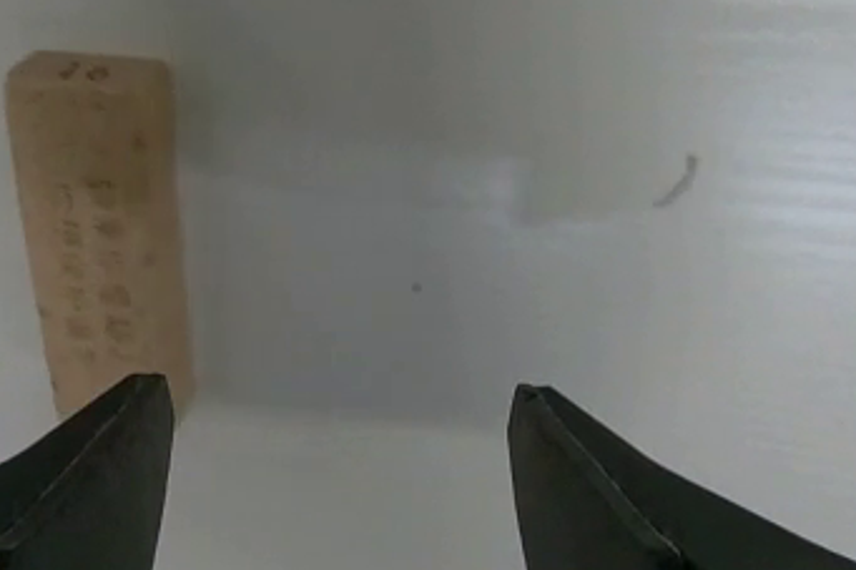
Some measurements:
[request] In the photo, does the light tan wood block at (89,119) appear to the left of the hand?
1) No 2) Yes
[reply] 2
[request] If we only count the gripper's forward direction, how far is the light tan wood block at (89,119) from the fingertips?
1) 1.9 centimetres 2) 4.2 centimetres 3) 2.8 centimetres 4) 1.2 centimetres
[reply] 2
